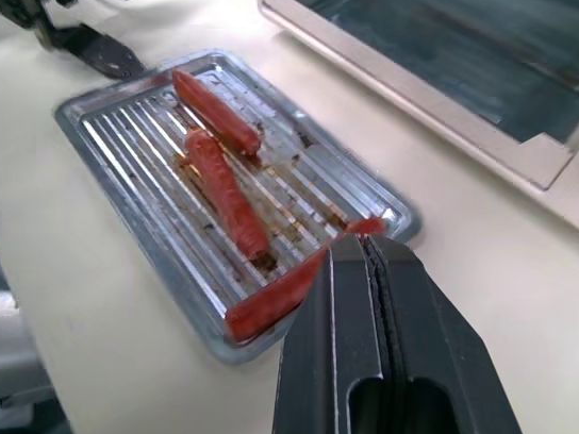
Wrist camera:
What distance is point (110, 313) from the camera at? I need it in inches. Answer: 8.4
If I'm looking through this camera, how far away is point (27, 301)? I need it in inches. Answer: 8.5
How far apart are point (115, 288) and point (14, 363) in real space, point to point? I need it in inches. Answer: 8.8
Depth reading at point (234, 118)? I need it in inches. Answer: 11.5
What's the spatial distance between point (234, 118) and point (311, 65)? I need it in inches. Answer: 3.6
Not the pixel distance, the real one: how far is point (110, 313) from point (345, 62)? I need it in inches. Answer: 9.4
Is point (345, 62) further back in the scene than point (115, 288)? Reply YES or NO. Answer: YES.
